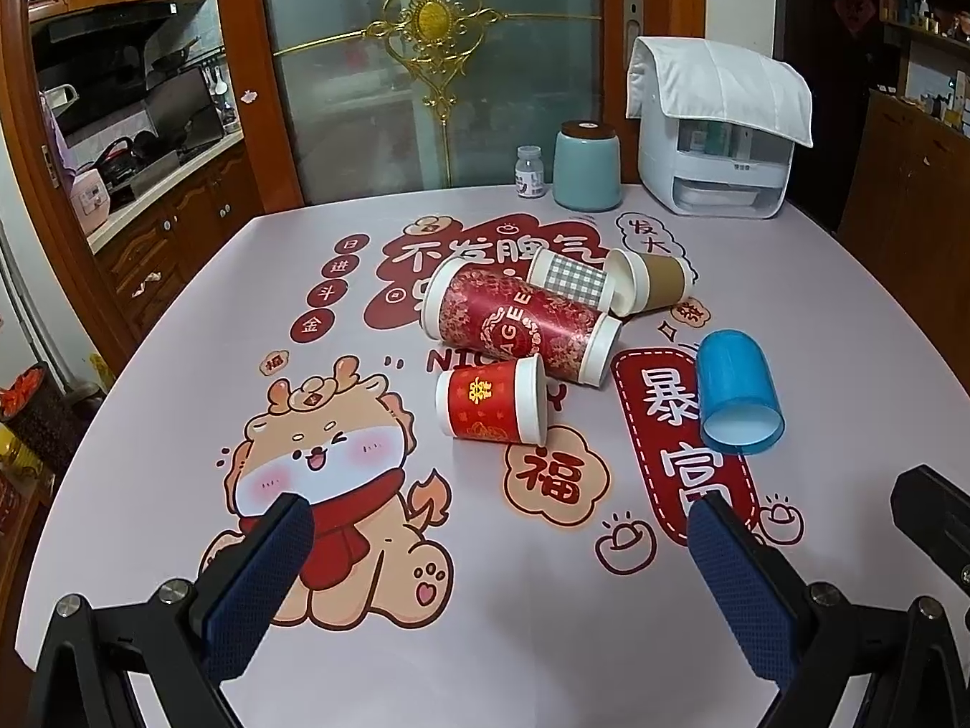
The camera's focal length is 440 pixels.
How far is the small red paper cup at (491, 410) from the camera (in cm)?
33.0
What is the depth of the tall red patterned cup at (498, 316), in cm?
38.8
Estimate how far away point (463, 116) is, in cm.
73.0
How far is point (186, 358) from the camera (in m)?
0.466
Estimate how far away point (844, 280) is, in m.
0.525
